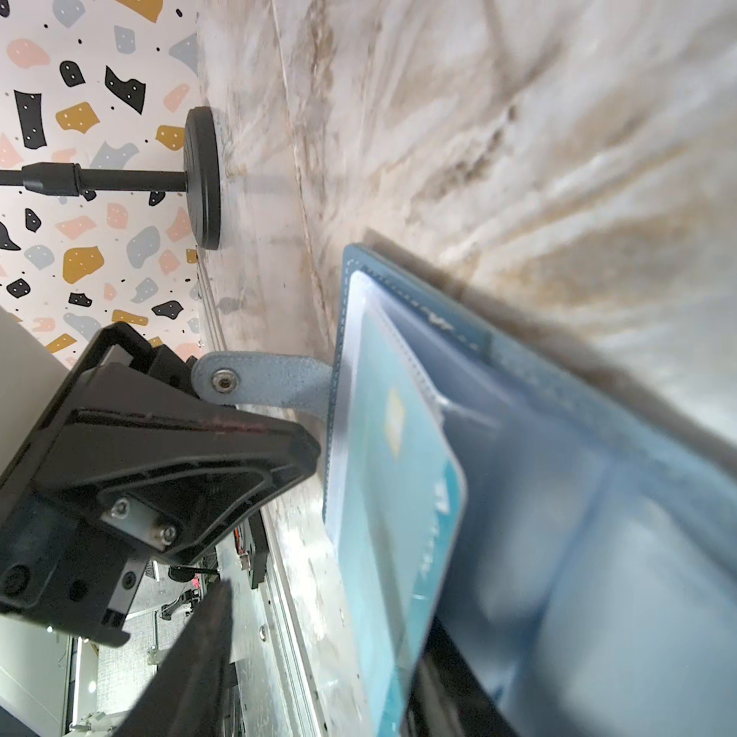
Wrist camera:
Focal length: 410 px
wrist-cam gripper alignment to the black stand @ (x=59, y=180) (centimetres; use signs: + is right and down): [-21, -6]
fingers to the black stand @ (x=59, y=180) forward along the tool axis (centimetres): 30
